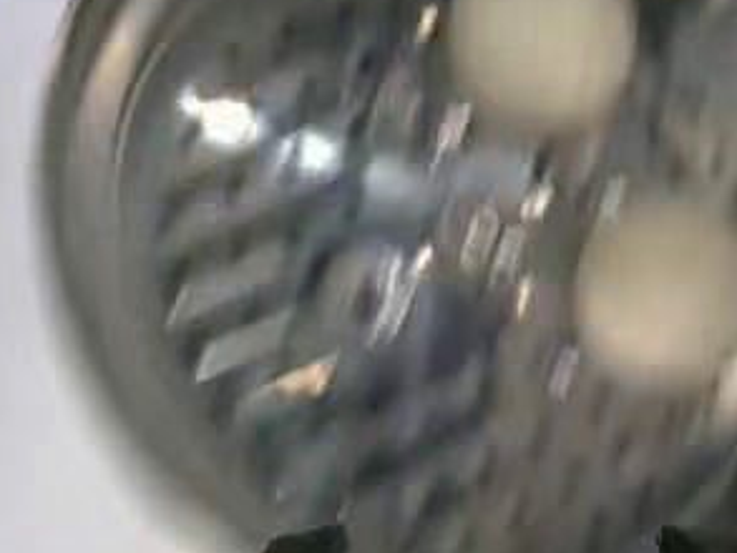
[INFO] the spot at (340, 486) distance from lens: 31 centimetres
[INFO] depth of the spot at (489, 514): 31 centimetres
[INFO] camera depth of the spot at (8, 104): 47 centimetres
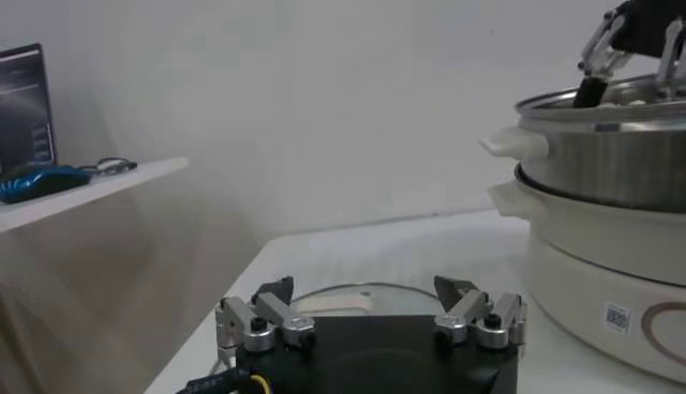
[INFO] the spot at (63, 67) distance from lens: 72 centimetres
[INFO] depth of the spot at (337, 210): 73 centimetres
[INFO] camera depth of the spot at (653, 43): 28 centimetres
